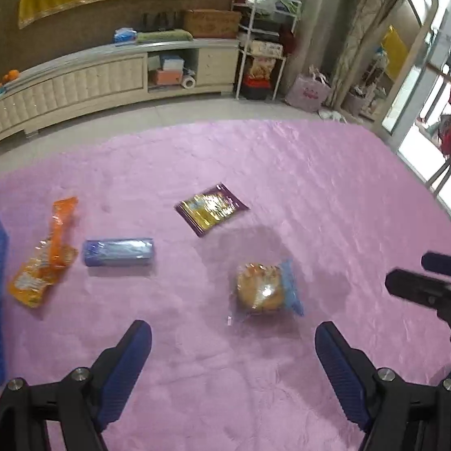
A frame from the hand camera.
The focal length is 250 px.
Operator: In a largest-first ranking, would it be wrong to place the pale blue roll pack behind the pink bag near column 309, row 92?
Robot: No.
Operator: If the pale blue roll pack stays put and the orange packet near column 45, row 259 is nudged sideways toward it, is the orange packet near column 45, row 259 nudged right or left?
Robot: Right.
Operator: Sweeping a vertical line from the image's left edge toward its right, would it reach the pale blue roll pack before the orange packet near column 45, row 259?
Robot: No.
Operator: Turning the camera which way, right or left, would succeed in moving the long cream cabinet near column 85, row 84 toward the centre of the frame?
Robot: Left.
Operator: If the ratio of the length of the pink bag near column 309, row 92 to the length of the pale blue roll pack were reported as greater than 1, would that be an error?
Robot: No.
